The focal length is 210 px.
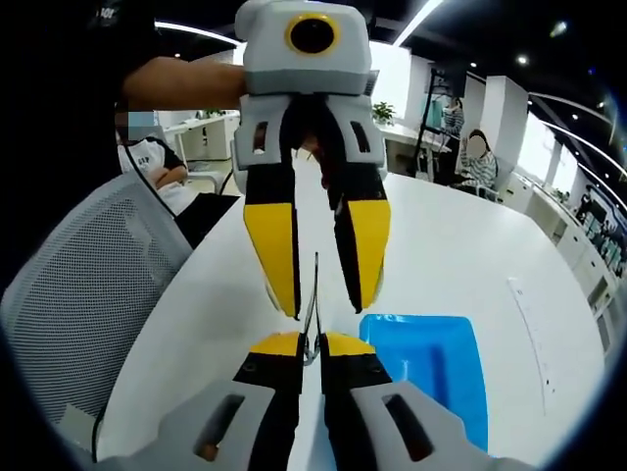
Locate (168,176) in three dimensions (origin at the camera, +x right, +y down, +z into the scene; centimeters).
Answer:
(-63.9, -27.8, 70.6)

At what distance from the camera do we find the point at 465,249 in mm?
339

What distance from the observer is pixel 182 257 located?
0.898ft

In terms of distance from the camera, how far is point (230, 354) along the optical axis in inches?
6.84

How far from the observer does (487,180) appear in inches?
54.83

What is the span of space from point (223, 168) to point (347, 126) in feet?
10.17

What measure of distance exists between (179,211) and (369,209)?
0.84 meters

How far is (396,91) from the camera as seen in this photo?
2955mm

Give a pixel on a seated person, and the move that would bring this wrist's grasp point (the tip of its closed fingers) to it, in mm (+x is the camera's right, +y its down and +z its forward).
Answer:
[477, 157], offset (1553, -850, 1284)

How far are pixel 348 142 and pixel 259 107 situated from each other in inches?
2.31

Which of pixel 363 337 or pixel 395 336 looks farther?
pixel 395 336

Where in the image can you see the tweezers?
[313, 284]

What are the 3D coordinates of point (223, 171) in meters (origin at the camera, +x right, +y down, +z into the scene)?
(-1.285, -0.970, 2.617)

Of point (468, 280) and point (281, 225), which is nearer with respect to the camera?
point (281, 225)

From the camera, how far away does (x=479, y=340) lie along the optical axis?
7.29 inches

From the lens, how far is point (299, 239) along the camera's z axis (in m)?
0.33

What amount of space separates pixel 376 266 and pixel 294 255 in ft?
0.12

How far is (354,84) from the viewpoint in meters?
0.10

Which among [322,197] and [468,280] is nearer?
[468,280]
